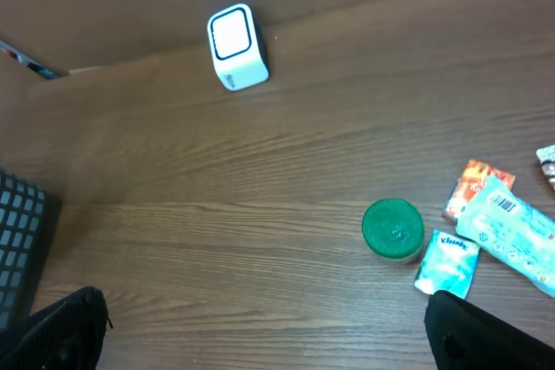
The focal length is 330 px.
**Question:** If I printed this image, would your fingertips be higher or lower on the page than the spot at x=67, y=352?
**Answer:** higher

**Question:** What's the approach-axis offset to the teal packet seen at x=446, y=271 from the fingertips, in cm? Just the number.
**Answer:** 23.2

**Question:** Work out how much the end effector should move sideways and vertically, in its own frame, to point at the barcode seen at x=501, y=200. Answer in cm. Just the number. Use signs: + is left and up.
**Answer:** (-25.5, -9.8)

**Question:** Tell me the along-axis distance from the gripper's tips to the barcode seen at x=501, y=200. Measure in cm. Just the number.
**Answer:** 25.4

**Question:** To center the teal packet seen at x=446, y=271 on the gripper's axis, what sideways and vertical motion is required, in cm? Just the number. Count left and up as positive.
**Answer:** (-20.2, -17.7)

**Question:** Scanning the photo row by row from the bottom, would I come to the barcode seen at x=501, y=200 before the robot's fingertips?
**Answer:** no

